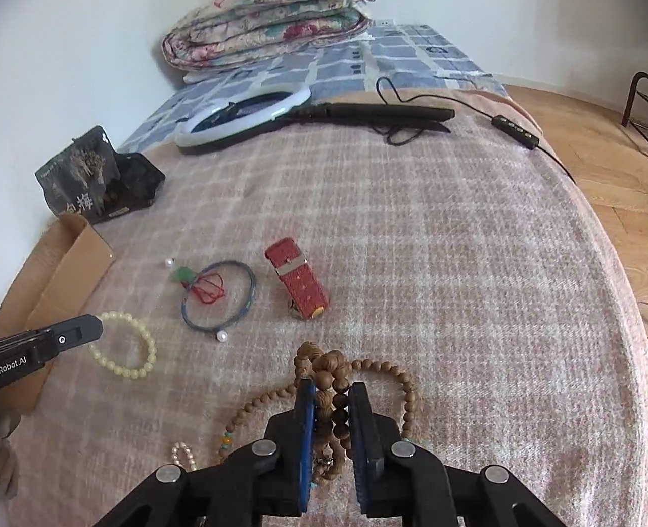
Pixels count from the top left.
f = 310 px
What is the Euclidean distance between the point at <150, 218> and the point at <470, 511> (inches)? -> About 17.1 in.
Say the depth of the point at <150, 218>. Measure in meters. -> I'd say 0.368 m.
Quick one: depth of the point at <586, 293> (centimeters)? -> Close to 17.9 cm.
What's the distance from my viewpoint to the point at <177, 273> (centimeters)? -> Roughly 28.5 cm from the viewpoint.
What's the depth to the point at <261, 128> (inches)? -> Estimated at 16.8 in.
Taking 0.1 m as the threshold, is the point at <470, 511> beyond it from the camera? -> no
